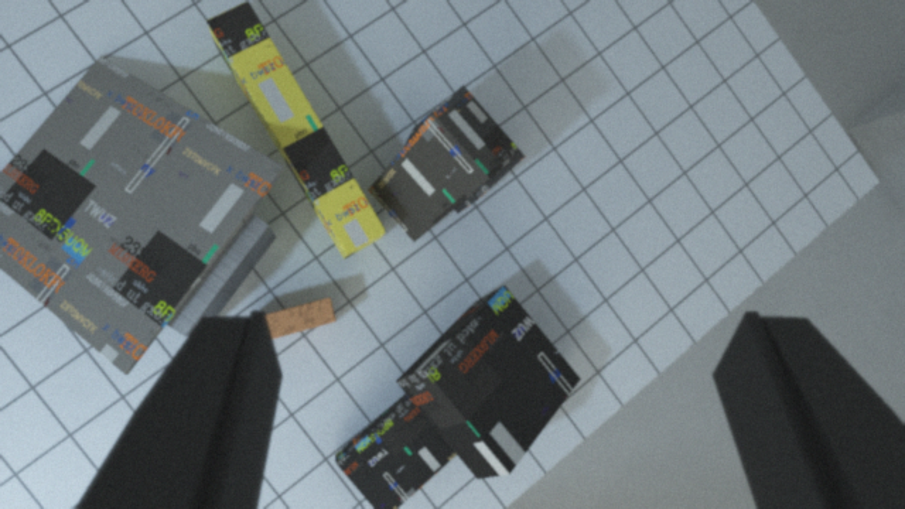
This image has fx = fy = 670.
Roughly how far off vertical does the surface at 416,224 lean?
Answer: around 22°
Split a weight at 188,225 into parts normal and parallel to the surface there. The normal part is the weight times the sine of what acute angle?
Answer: around 63°
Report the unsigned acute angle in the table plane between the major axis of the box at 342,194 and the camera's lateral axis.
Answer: around 59°
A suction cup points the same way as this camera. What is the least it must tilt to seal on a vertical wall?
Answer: around 78°
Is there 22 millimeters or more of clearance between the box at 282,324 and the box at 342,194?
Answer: yes
